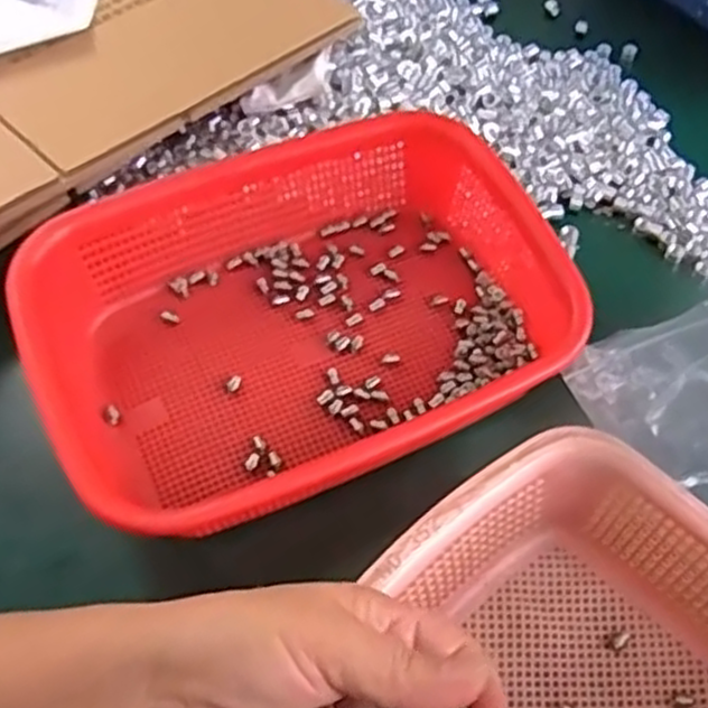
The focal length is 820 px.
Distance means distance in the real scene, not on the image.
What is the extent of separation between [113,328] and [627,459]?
32.0 cm

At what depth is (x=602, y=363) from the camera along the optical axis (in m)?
0.474

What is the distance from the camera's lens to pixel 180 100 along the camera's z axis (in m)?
0.572

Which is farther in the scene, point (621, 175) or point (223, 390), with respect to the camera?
point (621, 175)

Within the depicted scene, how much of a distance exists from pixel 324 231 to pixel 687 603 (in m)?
0.327

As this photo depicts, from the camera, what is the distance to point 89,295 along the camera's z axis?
20.17 inches

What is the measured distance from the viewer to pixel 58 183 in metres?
0.539

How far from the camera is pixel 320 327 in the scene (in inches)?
20.36

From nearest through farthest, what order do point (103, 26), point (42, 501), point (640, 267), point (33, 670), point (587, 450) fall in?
point (33, 670), point (587, 450), point (42, 501), point (640, 267), point (103, 26)

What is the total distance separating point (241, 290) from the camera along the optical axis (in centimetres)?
53.8

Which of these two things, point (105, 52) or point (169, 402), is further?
point (105, 52)

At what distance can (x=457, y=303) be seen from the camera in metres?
0.523

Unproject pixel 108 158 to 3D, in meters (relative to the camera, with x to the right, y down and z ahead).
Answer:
(-0.156, -0.124, 0.555)

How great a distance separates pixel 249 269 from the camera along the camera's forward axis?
545 mm

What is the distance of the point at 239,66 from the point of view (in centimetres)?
59.1

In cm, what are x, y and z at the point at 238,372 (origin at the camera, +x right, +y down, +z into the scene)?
(-6.8, 1.2, 50.0)

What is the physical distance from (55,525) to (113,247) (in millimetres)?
165

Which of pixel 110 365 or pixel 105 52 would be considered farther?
pixel 105 52

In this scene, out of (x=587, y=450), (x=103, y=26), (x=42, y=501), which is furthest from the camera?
(x=103, y=26)

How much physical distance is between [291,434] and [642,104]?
392mm

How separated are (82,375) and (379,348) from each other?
172 mm

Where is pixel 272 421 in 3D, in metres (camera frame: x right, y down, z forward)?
(-0.046, 0.040, 0.482)

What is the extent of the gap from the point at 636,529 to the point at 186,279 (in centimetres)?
31.4
